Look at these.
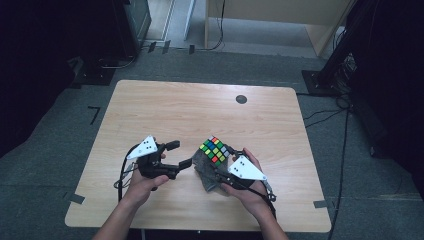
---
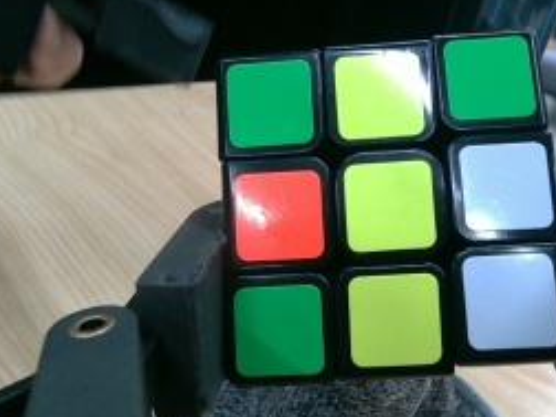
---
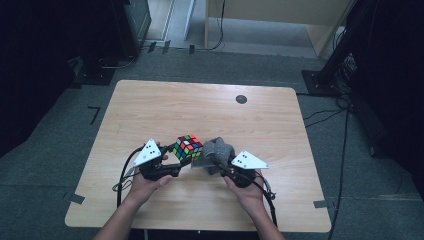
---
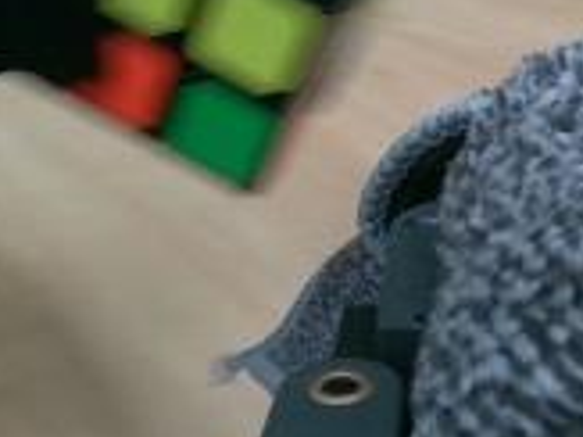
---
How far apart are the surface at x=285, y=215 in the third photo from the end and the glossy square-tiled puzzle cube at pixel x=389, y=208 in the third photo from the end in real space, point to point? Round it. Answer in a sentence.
The Euclidean distance from the surface at x=285, y=215 in the third photo from the end to the glossy square-tiled puzzle cube at pixel x=389, y=208 in the third photo from the end measures 2 cm.
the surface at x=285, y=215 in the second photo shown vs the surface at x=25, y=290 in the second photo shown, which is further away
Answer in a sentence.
Of the surface at x=285, y=215 in the second photo shown and the surface at x=25, y=290 in the second photo shown, the camera is farther from the surface at x=25, y=290 in the second photo shown.
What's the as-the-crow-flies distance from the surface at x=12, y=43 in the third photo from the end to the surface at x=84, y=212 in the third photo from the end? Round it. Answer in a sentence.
The direct distance between the surface at x=12, y=43 in the third photo from the end and the surface at x=84, y=212 in the third photo from the end works out to 16 cm.
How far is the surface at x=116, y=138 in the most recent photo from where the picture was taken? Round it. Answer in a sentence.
The depth of the surface at x=116, y=138 in the most recent photo is 40 cm.
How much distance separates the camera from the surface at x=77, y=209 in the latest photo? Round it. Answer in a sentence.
Relative to the camera, the surface at x=77, y=209 in the latest photo sits at a depth of 35 cm.
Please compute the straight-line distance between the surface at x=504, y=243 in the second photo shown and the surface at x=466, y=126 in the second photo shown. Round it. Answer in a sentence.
The surface at x=504, y=243 in the second photo shown and the surface at x=466, y=126 in the second photo shown sit about 2 cm from each other.
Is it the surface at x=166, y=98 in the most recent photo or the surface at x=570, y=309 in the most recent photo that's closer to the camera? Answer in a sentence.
Between the surface at x=166, y=98 in the most recent photo and the surface at x=570, y=309 in the most recent photo, the one more in the foreground is the surface at x=570, y=309 in the most recent photo.
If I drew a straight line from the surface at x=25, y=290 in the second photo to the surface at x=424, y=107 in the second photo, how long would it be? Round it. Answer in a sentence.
The surface at x=25, y=290 in the second photo and the surface at x=424, y=107 in the second photo sit about 24 cm from each other.
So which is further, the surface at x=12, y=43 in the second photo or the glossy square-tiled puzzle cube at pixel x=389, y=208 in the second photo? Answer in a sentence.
Between the surface at x=12, y=43 in the second photo and the glossy square-tiled puzzle cube at pixel x=389, y=208 in the second photo, the greater distance from the camera belongs to the surface at x=12, y=43 in the second photo.
